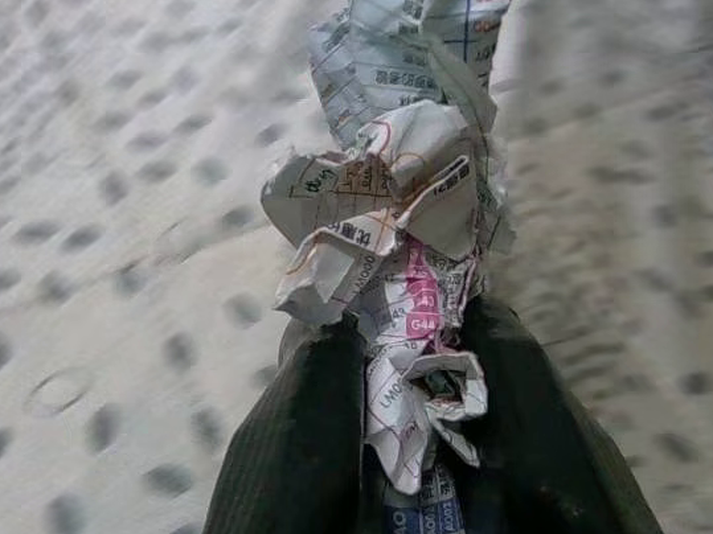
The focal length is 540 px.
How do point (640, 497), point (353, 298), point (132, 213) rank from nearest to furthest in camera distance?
point (640, 497)
point (353, 298)
point (132, 213)

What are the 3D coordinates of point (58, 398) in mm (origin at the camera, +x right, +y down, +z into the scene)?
(-60, 26, 107)

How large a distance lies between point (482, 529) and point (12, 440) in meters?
0.090

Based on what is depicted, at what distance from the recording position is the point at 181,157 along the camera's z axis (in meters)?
0.138

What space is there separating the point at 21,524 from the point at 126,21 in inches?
5.28

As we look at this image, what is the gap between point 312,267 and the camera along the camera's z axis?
81 millimetres

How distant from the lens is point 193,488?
10.0 cm

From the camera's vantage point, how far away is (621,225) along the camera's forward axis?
14.3 centimetres

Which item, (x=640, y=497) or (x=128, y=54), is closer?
(x=640, y=497)

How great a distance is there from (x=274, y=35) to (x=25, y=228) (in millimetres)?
88

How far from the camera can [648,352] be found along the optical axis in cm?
12.5

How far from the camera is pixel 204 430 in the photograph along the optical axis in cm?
10.5

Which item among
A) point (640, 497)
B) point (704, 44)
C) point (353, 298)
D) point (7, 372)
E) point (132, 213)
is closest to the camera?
point (640, 497)

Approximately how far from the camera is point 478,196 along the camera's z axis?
0.088 metres

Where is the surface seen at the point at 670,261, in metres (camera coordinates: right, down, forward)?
(0.082, -0.001, 0.140)

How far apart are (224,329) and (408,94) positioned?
0.202 ft

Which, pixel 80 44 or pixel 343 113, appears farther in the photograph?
pixel 80 44

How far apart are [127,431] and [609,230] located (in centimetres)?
12.5

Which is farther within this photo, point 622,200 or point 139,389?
point 622,200

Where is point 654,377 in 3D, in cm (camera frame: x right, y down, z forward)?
(6.9, 2.6, 12.2)

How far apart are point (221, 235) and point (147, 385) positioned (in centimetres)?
3.8

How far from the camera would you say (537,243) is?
13.6cm

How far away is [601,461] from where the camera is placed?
0.197 feet
